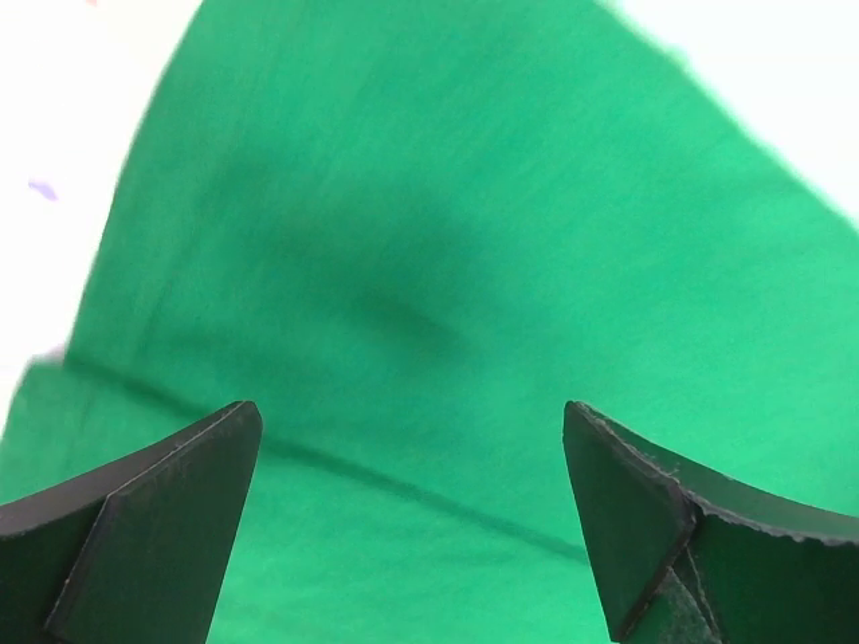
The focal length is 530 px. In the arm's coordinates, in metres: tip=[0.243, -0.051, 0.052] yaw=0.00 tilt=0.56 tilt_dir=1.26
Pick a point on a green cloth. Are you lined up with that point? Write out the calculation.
Green cloth: pixel (412, 227)
Spot straight below the gripper: (390, 355)
Gap right in the image ≈ 0.009 m
Gap up in the image ≈ 0.046 m
Image right, in the arm's axes = (cos(yaw), sin(yaw)) = (cos(0.00), sin(0.00)) = (1.000, 0.000)
Image up, in the arm's axes = (-sin(yaw), cos(yaw)) = (0.000, 1.000)
Move = gap right * image right + gap up * image up = 0.009 * (1.000, 0.000) + 0.046 * (0.000, 1.000) = (0.009, 0.046) m
Goal = tip + move = (0.243, -0.051) + (0.009, 0.046) = (0.252, -0.005) m
Length of the move = sqrt(0.009^2 + 0.046^2) = 0.047 m
Lined up (within 0.02 m)? 0.047 >= 0.02, so no
